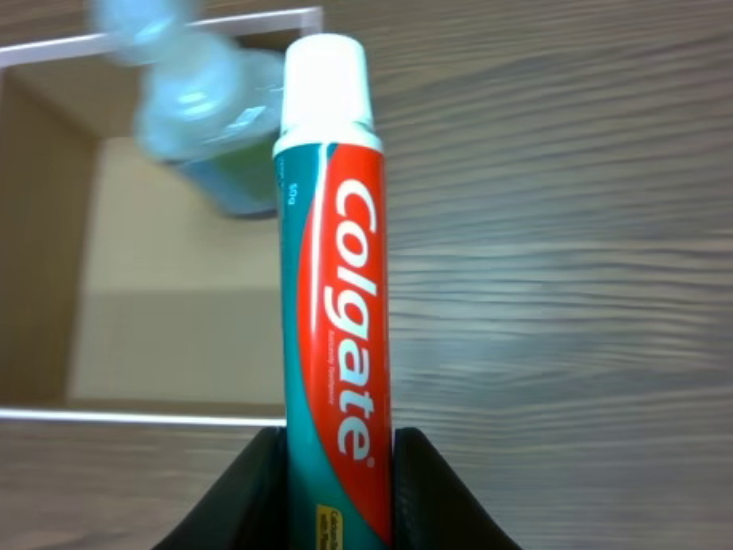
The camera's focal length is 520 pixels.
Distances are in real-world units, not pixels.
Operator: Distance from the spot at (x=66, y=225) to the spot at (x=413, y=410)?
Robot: 9.7in
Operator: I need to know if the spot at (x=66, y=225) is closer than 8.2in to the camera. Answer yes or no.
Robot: no
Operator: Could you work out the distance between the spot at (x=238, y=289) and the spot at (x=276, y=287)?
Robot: 1.0in
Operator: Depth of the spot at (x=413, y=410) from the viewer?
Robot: 11.5in
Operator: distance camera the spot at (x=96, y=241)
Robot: 13.4in
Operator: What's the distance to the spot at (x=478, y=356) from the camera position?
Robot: 11.6in
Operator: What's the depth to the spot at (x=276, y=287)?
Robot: 12.5in
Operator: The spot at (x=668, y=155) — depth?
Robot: 11.9in
